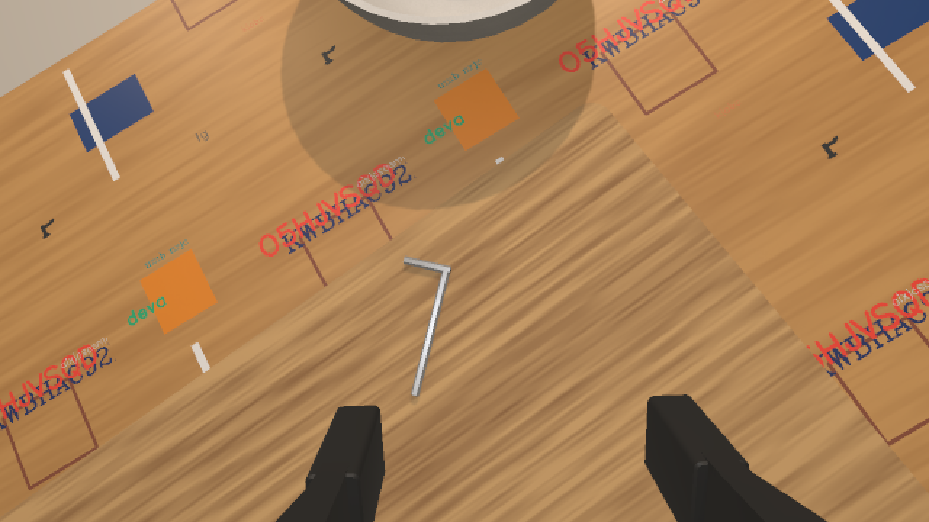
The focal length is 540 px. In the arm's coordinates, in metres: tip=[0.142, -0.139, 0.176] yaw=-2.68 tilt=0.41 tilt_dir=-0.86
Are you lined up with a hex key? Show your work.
Hex key: at (433, 316)
Spot straight below the gripper: (519, 398)
Gap right in the picture ≈ -0.036 m
Gap up in the picture ≈ 0.036 m
Picture right, in the arm's axes = (cos(yaw), sin(yaw)) = (cos(-2.68), sin(-2.68)) = (-0.895, -0.445)
Picture up, in the arm's axes = (-sin(yaw), cos(yaw)) = (0.445, -0.895)
Move = gap right × picture right + gap up × picture up = -0.036 × (-0.895, -0.445) + 0.036 × (0.445, -0.895) = (0.048, -0.016) m
New position = tip + move = (0.142, -0.139) + (0.048, -0.016) = (0.190, -0.155) m
Length of the move = √(0.048² + (-0.016)²) = 0.051 m
Lined up (within 0.02 m)? 0.051 ≥ 0.02, so no
